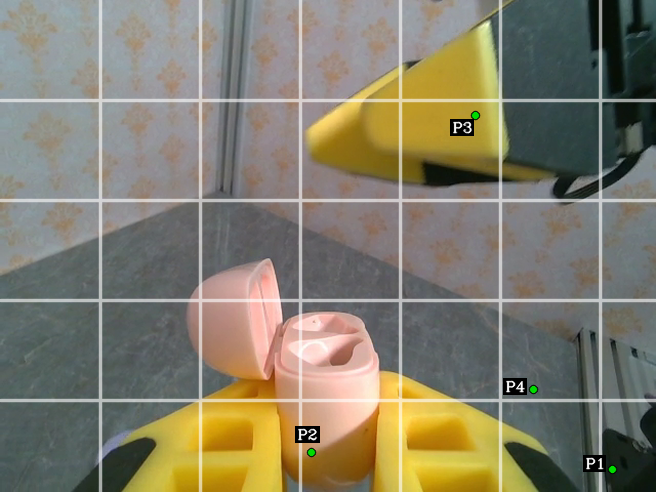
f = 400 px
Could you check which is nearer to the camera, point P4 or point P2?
Point P2.
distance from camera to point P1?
16.6 inches.
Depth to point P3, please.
4.1 inches.
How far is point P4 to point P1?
4.3 inches.
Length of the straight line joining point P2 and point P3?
3.5 inches.
